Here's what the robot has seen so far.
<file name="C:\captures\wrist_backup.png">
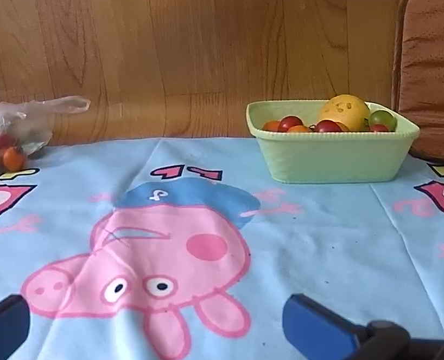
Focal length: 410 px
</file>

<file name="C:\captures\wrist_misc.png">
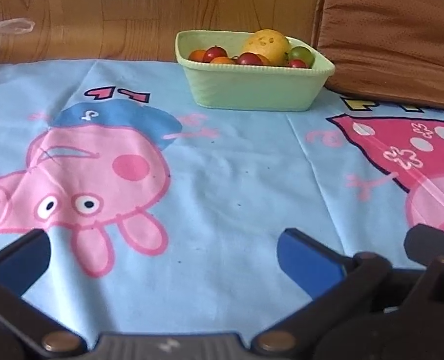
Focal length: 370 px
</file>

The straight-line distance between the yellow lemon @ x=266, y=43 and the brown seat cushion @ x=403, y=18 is 27.5 cm.
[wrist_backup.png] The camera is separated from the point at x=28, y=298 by 23.9 cm.
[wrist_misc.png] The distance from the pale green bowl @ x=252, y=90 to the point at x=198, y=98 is 5.7 cm.
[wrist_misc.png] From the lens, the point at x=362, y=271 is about 8.4 cm away.
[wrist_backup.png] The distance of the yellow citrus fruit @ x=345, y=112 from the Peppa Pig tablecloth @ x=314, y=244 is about 21.6 cm.
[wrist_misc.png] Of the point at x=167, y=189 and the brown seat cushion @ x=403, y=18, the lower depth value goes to the point at x=167, y=189.
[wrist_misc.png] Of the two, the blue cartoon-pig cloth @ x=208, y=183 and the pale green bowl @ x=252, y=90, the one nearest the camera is the blue cartoon-pig cloth.
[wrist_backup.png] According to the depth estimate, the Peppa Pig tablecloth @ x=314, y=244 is 28.8 cm from the camera.
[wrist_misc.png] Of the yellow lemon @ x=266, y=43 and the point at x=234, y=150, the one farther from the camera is the yellow lemon @ x=266, y=43.
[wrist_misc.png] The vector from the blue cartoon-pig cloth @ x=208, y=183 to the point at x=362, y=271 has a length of 20.0 cm.
